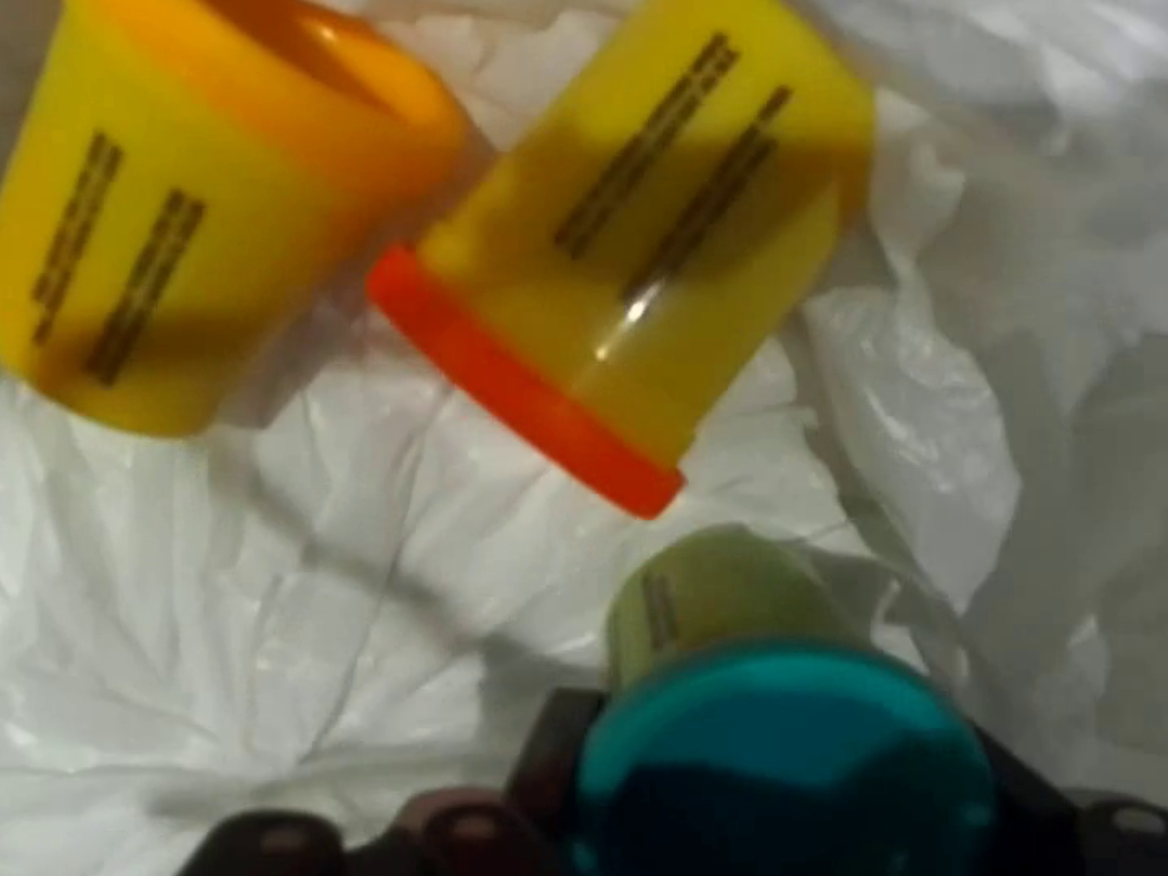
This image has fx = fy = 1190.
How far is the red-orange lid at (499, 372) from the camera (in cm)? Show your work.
Actual span: about 4.7 cm
Endpoints: (373, 269), (663, 507)
Apparent span = sqrt((663 - 373)^2 + (507 - 269)^2) = 375 px
Depth = focal length * actual span / apparent span = 1190 * 4.7 / 375 = 14.9 cm
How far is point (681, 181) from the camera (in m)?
0.14
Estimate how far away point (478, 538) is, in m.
0.20
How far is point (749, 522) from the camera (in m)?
0.19
